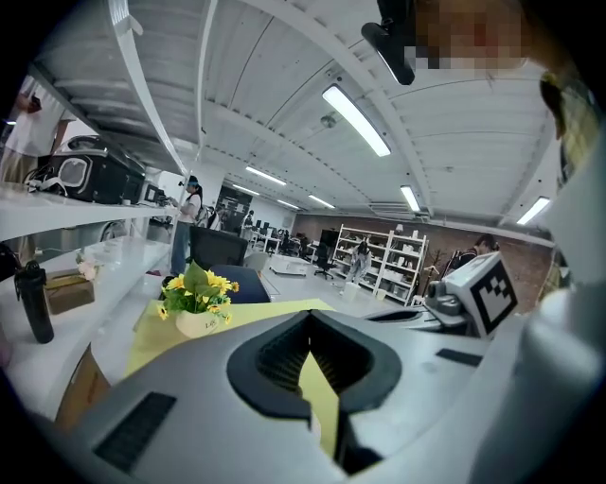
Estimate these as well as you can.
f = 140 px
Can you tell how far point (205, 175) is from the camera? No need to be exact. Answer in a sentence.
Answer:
Measured from the camera, point (205, 175) is 170 in away.
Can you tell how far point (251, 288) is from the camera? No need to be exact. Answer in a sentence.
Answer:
Measured from the camera, point (251, 288) is 32 in away.
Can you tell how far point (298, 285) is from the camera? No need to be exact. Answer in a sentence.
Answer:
Measured from the camera, point (298, 285) is 126 in away.
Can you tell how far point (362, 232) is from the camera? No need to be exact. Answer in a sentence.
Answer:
Measured from the camera, point (362, 232) is 187 in away.
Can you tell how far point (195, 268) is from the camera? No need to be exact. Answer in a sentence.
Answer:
Measured from the camera, point (195, 268) is 12 in away.
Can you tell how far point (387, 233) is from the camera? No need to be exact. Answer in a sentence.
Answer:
Measured from the camera, point (387, 233) is 170 in away.
